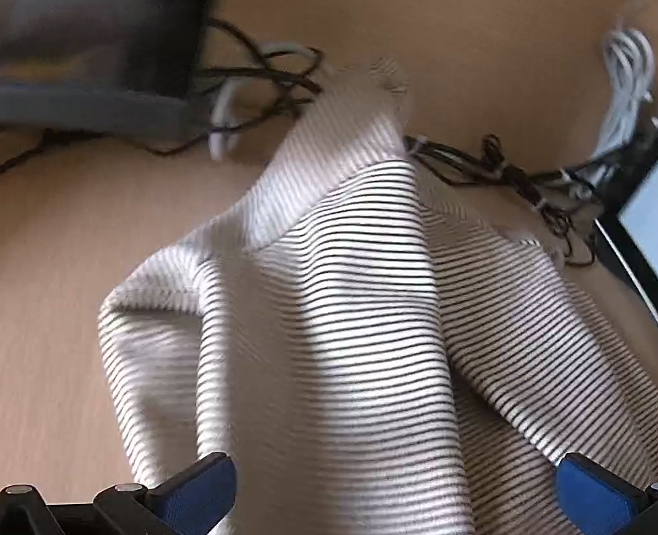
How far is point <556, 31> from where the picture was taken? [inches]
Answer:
14.1
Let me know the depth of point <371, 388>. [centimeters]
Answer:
19.7
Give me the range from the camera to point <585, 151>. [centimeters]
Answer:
43.9
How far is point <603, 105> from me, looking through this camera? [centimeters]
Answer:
40.8
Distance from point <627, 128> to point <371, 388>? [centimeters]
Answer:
37.6
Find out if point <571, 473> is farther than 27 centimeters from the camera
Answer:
no
